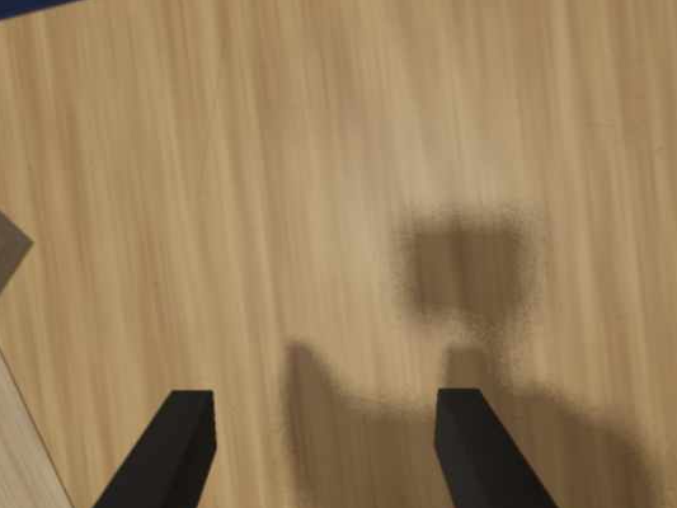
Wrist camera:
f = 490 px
<question>Give me the difference in range between point <163, 262> and point <570, 304>, the first being farther. I need it in m. No need to be exact.</question>
<answer>0.03 m</answer>
<question>how far between point <570, 304> and point <479, 236>
I need it in m. No need to be exact.</question>
<answer>0.04 m</answer>
<question>How far is point <633, 86> from point <196, 125> (m)? No need to be exact.</question>
<answer>0.16 m</answer>
<question>Distance of point <479, 236> from camera < 0.24 m? (yes/no)</question>
<answer>yes</answer>
<question>What's the distance from my viewpoint to point <676, 422> (m)? No need to be exact.</question>
<answer>0.17 m</answer>
